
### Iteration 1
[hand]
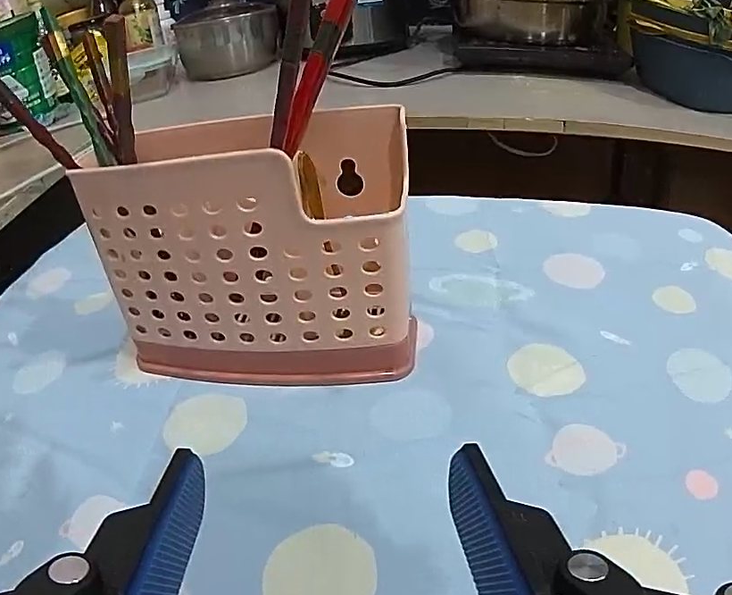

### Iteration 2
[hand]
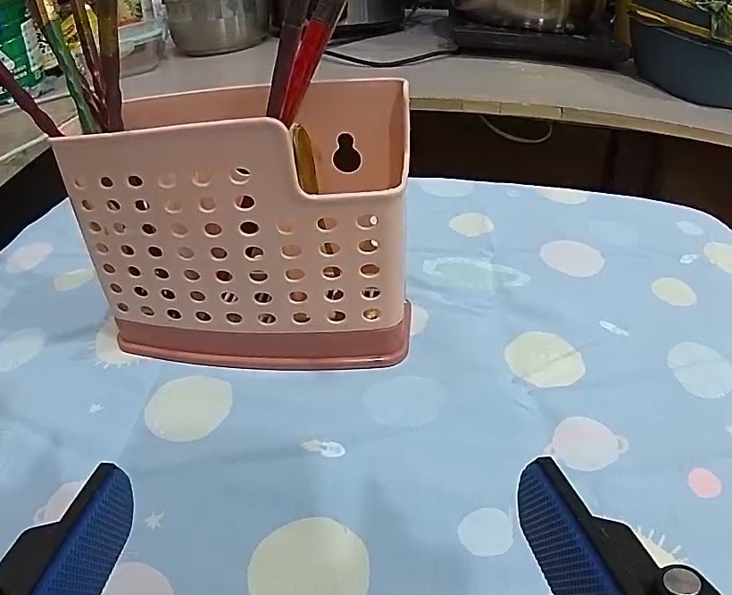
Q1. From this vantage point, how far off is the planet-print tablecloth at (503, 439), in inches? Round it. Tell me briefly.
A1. Roughly 10 in.

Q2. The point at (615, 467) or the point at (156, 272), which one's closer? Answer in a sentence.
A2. The point at (615, 467) is closer.

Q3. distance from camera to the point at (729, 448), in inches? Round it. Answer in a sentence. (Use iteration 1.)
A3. It's about 10 in away.

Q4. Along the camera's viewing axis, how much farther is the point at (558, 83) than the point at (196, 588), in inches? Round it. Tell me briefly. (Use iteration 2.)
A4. Roughly 18 in farther from the camera.

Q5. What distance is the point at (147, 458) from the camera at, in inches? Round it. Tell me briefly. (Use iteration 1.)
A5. About 11 in.

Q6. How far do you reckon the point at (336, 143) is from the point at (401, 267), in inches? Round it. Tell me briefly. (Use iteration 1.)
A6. Around 3 in, point to point.

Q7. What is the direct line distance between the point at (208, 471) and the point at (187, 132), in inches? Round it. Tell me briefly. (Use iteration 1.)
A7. Close to 8 in.

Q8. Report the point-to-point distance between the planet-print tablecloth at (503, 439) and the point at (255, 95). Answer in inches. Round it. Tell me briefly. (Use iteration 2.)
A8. roughly 9 in

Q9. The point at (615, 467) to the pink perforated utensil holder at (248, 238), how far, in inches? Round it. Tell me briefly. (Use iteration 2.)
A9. Approximately 8 in.

